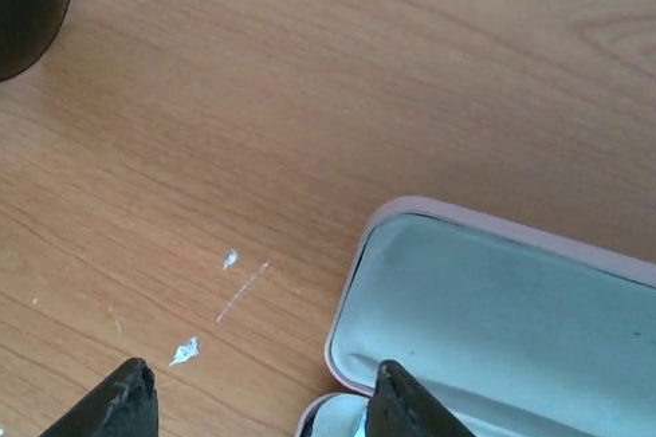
### Tool tip moves 0.08 m along its heading. Still short of the case lid at pixel (545, 337) afterwards? (Y/N)
N

### Determine the left-right offset of the pink case at pixel (647, 274) from the fingertips.
right 0.107 m

### how far ahead of the gripper tips is the pink case at pixel (647, 274) along its axis
about 0.051 m

### Which way must you shift to be aligned with the case lid at pixel (545, 337): left or right?
right

